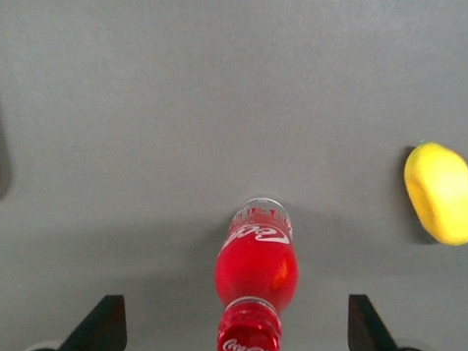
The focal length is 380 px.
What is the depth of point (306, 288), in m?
0.349
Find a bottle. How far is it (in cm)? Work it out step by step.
Location: (257, 265)
Edge pixels: (216, 287), (295, 287)
Size in the image = 295 - 216 = 79 px
True size ≈ 4.3 cm
Depth = focal length · true size / size in the image = 380 · 4.3 / 79 = 20.7 cm
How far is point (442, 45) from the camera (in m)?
0.317
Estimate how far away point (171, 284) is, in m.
0.351
